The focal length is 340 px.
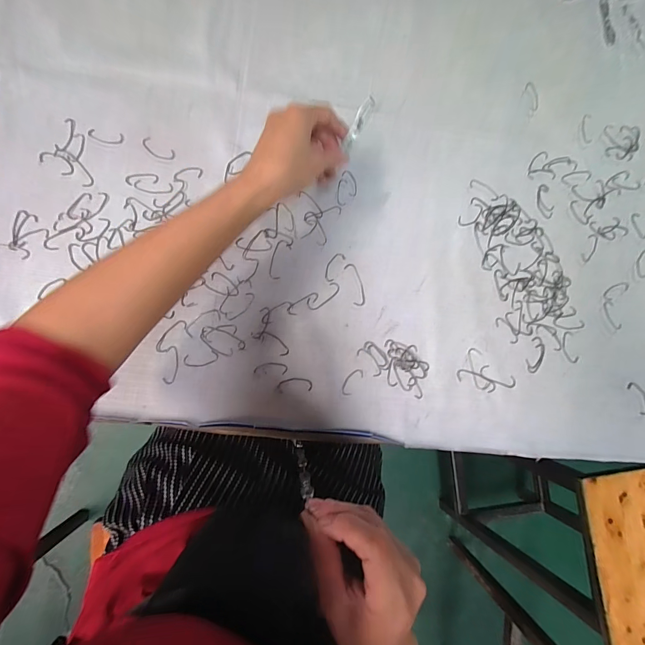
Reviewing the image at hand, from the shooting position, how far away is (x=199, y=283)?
379mm

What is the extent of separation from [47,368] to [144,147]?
29.7 cm

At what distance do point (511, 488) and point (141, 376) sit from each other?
4.368ft

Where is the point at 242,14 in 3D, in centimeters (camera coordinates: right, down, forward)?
(-9.9, -38.4, 42.7)

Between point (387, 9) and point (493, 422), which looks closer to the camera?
point (493, 422)

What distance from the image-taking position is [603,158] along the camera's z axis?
450 mm

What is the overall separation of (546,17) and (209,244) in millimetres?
568

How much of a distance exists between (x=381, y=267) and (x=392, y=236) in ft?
0.135

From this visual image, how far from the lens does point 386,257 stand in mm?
406

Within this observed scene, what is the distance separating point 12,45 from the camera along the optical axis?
1.298 feet

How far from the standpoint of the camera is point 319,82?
0.424 m

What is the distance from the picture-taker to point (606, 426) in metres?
0.420

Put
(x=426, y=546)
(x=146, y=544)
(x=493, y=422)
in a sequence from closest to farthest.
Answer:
1. (x=146, y=544)
2. (x=493, y=422)
3. (x=426, y=546)

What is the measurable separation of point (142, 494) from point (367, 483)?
1.044ft

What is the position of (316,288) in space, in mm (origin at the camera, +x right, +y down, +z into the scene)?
(-7, -39, 392)

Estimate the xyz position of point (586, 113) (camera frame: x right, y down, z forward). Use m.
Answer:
(0.353, -0.279, 0.457)

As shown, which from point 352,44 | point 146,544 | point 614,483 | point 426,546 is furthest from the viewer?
point 426,546

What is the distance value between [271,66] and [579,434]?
58.6 centimetres

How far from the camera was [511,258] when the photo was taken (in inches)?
16.59

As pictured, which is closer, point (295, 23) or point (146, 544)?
point (146, 544)

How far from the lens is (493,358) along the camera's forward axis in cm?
40.5

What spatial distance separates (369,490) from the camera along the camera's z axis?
0.530 meters
